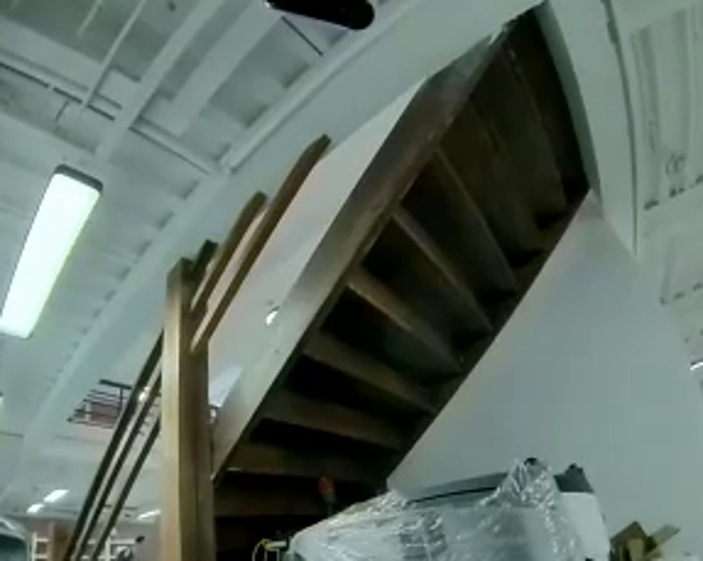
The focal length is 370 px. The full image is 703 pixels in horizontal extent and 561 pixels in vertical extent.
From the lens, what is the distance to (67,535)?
213.4 centimetres

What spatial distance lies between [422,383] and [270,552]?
147.9cm

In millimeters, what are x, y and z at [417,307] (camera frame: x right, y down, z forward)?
(370, 143, 2140)

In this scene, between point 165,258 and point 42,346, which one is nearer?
point 165,258

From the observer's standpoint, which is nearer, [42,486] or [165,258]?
[165,258]

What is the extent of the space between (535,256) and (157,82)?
2435 mm

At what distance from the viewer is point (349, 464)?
88.47 inches

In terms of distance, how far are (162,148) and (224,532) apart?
220.1cm

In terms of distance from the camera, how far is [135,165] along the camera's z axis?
1.927 metres

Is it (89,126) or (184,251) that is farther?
(184,251)

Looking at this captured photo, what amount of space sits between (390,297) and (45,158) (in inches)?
77.70

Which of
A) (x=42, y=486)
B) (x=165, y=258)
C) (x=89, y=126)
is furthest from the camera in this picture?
(x=42, y=486)

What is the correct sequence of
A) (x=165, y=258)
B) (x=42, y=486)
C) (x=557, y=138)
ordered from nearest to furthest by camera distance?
(x=165, y=258)
(x=557, y=138)
(x=42, y=486)

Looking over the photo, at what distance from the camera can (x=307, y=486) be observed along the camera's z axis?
2106mm

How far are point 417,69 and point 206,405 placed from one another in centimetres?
181.3

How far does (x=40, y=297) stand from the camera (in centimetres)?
181.8

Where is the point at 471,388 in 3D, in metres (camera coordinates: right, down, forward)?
(0.842, 0.700, 2.496)

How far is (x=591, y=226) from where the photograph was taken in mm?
2670

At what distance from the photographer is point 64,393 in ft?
9.543

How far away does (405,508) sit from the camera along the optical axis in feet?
2.898

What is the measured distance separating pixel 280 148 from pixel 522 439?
7.135 ft

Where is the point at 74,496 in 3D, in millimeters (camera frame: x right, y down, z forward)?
(-4643, 3366, 4419)

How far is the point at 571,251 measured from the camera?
8.685 ft
